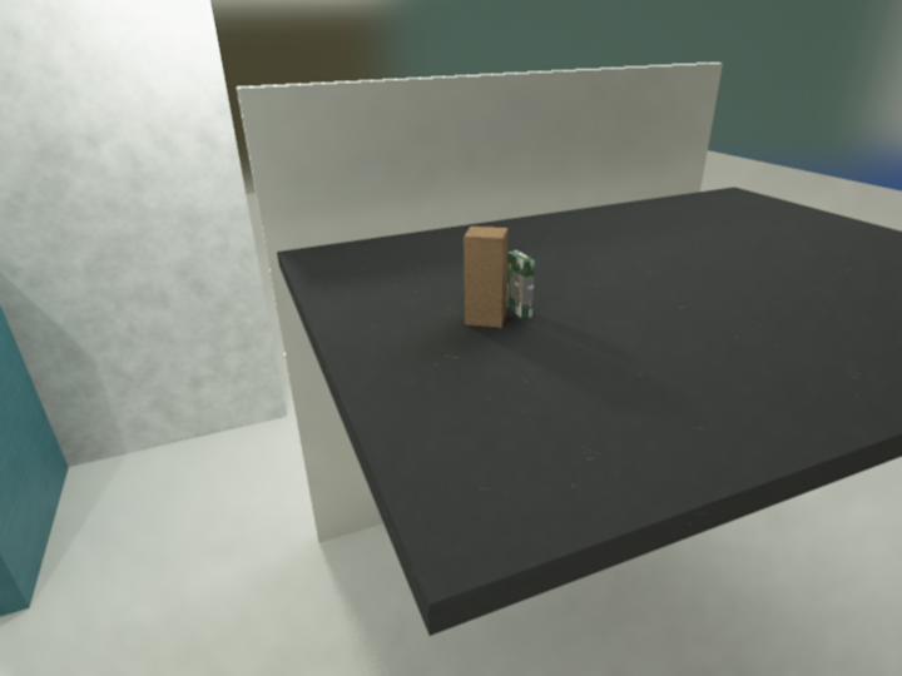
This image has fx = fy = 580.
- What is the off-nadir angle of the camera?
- ~62°.
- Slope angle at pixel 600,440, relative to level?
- ~0°.
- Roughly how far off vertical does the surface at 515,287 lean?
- ~0°.
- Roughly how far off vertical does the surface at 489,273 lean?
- ~0°.
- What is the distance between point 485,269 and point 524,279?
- ~57 mm.
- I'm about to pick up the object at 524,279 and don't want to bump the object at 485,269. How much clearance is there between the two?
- ~12 mm.
